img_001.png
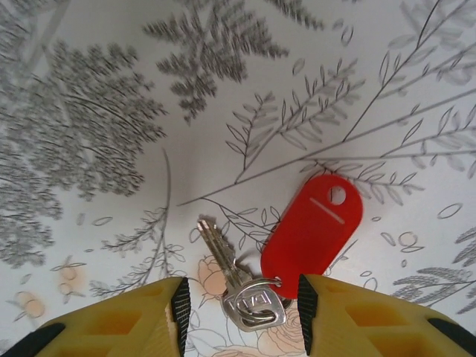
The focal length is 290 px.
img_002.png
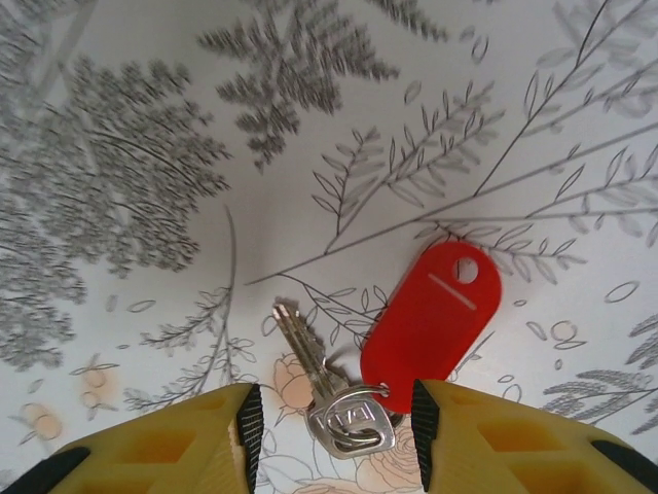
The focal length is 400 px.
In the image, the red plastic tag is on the right.
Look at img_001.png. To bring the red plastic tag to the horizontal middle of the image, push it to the left.
